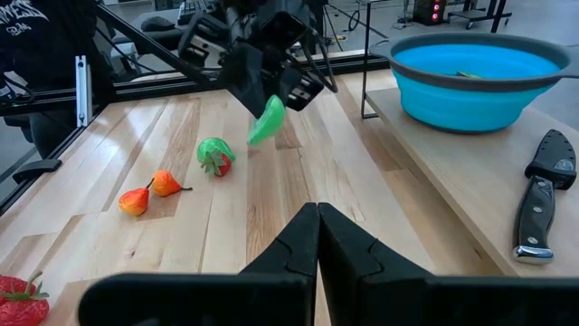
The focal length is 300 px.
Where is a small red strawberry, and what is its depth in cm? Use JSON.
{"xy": [215, 164], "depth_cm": 39.4}
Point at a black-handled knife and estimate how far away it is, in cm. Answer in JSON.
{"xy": [549, 172], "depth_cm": 27.0}
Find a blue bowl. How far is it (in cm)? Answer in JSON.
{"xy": [516, 66], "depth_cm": 38.5}
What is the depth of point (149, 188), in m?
0.399
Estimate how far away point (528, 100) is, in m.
0.312
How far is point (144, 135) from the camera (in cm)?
52.8
